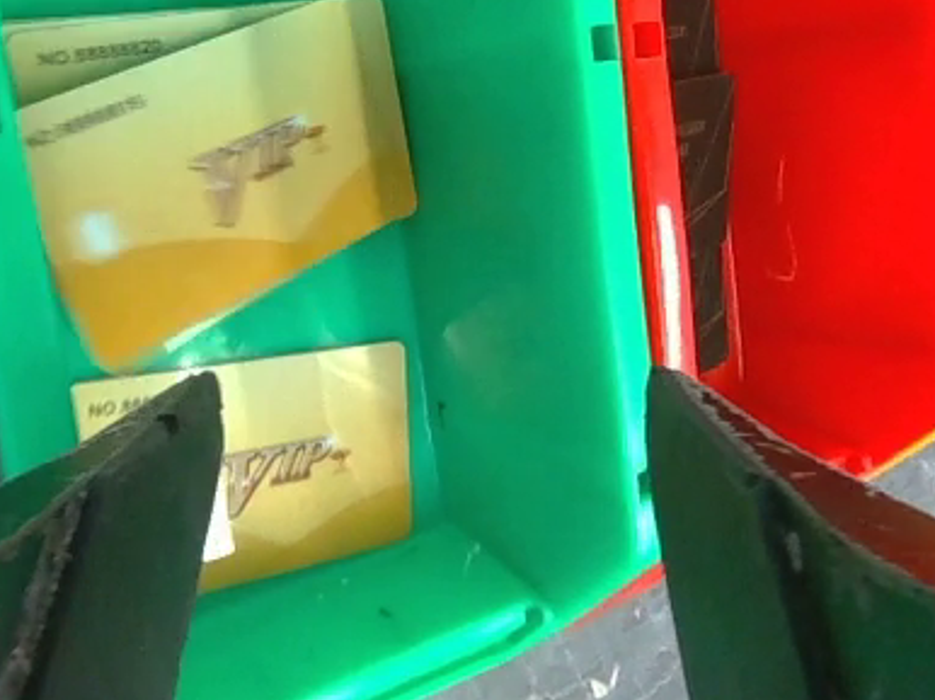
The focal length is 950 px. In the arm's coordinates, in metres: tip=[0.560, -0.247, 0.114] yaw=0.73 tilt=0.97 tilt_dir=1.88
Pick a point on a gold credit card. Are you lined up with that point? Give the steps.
Gold credit card: at (59, 56)
Spot straight below the gripper: (239, 350)
Error right in the image ≈ -0.042 m
Error up in the image ≈ 0.062 m
Image right, in the arm's axes = (cos(yaw), sin(yaw)) = (cos(0.73), sin(0.73)) = (0.745, 0.667)
Image up, in the arm's axes = (-sin(yaw), cos(yaw)) = (-0.667, 0.745)
Move = error right × image right + error up × image up = -0.042 × (0.745, 0.667) + 0.062 × (-0.667, 0.745) = (-0.073, 0.018) m
Target = tip + move = (0.560, -0.247) + (-0.073, 0.018) = (0.487, -0.229) m
Length of the move = √((-0.073)² + 0.018²) = 0.075 m
Lined up (within 0.02 m)? 0.075 ≥ 0.02, so no
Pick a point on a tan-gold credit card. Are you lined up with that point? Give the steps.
Tan-gold credit card: at (221, 165)
Spot straight below the gripper: (239, 350)
Error right in the image ≈ -0.008 m
Error up in the image ≈ 0.042 m
Image right, in the arm's axes = (cos(yaw), sin(yaw)) = (cos(0.73), sin(0.73)) = (0.745, 0.667)
Image up, in the arm's axes = (-sin(yaw), cos(yaw)) = (-0.667, 0.745)
Move = error right × image right + error up × image up = -0.008 × (0.745, 0.667) + 0.042 × (-0.667, 0.745) = (-0.034, 0.026) m
Target = tip + move = (0.560, -0.247) + (-0.034, 0.026) = (0.526, -0.221) m
Length of the move = √((-0.034)² + 0.026²) = 0.043 m
Lined up (within 0.02 m)? 0.043 ≥ 0.02, so no
